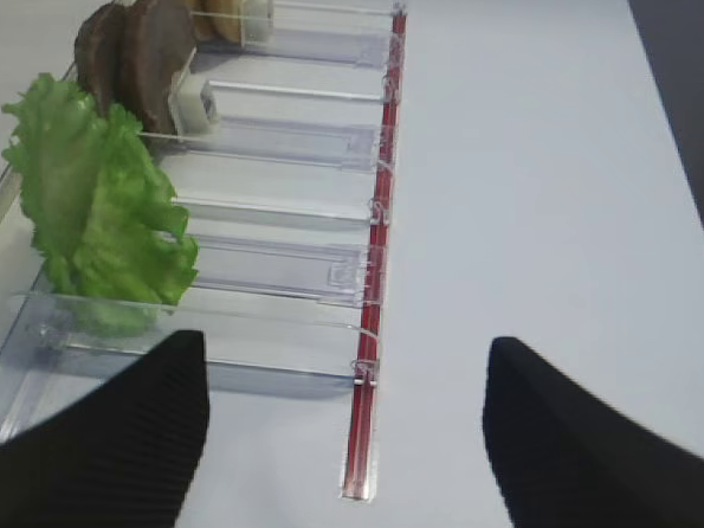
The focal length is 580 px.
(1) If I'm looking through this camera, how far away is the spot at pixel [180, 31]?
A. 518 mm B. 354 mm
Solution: B
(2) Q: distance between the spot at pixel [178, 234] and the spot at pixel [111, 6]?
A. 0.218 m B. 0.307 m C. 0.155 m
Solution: C
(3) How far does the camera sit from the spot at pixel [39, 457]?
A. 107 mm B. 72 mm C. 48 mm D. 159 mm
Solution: B
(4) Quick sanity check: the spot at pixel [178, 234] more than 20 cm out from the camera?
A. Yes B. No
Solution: A
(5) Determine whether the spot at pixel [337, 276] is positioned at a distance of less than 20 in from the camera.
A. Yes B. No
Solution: A
